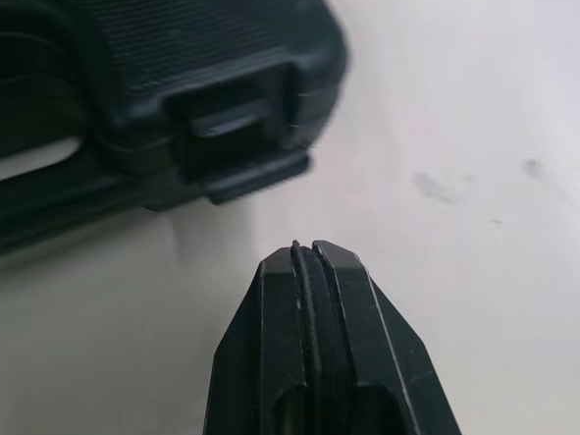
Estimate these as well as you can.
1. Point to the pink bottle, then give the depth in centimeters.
I don't see any pink bottle in this image.
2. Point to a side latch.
239,127
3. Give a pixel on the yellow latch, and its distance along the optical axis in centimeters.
No yellow latch in view, so I can't say.
